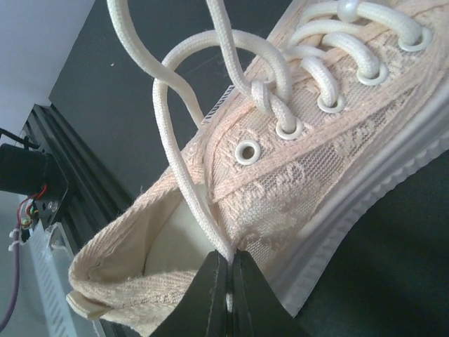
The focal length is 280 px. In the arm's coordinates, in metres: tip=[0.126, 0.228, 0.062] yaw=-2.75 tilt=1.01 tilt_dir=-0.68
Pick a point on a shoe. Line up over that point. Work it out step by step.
Shoe: at (316, 133)
Spot straight below the gripper: (298, 270)
Offset right in the image: about 0.037 m
Offset up in the image: about 0.038 m
Image right, in the arm's axes = (cos(yaw), sin(yaw)) = (cos(-2.75), sin(-2.75)) = (-0.924, -0.382)
Image up, in the arm's axes = (-sin(yaw), cos(yaw)) = (0.382, -0.924)
Move = offset right * image right + offset up * image up = 0.037 * (-0.924, -0.382) + 0.038 * (0.382, -0.924) = (-0.020, -0.049) m
Target = tip + move = (0.126, 0.228) + (-0.020, -0.049) = (0.106, 0.179) m
Length of the move = sqrt((-0.020)^2 + (-0.049)^2) = 0.053 m
Lined up before the move (within 0.02 m)? 0.053 >= 0.02, so no
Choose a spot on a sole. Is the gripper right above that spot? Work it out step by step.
Sole: at (423, 140)
Spot straight below the gripper: (298, 270)
Offset right in the image: about 0.064 m
Offset up in the image: about 0.043 m
Image right, in the arm's axes = (cos(yaw), sin(yaw)) = (cos(-2.75), sin(-2.75)) = (-0.924, -0.382)
Image up, in the arm's axes = (-sin(yaw), cos(yaw)) = (0.382, -0.924)
Move = offset right * image right + offset up * image up = 0.064 * (-0.924, -0.382) + 0.043 * (0.382, -0.924) = (-0.043, -0.064) m
Target = tip + move = (0.126, 0.228) + (-0.043, -0.064) = (0.083, 0.164) m
Length of the move = sqrt((-0.043)^2 + (-0.064)^2) = 0.077 m
Lined up (within 0.02 m)? 0.077 >= 0.02, so no
